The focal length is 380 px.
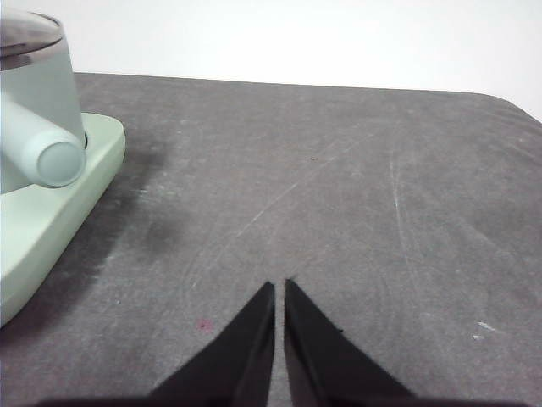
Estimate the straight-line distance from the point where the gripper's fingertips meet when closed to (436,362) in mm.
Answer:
163

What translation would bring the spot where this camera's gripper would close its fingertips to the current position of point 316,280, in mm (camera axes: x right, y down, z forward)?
(28, 29, 164)

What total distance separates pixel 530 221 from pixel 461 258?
0.107 m

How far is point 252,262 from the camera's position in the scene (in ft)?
0.980

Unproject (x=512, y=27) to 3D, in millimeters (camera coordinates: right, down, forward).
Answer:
(381, -284, 619)

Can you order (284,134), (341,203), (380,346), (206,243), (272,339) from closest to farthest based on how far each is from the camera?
(272,339) → (380,346) → (206,243) → (341,203) → (284,134)

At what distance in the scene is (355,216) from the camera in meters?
0.357

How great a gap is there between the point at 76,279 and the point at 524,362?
0.302 metres

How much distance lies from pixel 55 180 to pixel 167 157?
0.235m

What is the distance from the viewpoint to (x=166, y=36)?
0.631m

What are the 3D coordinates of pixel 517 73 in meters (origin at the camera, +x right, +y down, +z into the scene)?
(0.413, -0.222, 0.659)

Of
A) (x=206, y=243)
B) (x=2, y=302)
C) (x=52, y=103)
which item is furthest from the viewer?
(x=206, y=243)

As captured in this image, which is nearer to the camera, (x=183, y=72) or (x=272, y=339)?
(x=272, y=339)

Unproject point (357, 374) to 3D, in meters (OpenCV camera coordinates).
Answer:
(0.015, 0.032, 0.072)

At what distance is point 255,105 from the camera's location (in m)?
0.585

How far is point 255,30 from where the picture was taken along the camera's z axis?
24.65 inches

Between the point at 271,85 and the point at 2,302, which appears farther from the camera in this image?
the point at 271,85

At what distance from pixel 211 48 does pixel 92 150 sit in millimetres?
391

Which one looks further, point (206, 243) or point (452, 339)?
point (206, 243)

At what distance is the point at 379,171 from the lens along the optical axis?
0.434 m

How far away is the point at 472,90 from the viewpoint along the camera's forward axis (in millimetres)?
677

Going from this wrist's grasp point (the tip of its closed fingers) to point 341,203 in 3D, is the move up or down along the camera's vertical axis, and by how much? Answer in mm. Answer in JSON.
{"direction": "up", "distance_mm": 28}

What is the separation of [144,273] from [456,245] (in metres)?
0.258

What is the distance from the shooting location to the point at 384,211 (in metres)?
0.367

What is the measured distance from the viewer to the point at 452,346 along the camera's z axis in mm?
246

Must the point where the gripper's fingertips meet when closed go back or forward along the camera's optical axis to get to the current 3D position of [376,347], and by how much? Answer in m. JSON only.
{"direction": "forward", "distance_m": 0.118}

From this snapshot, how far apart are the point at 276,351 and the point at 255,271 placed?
69 millimetres
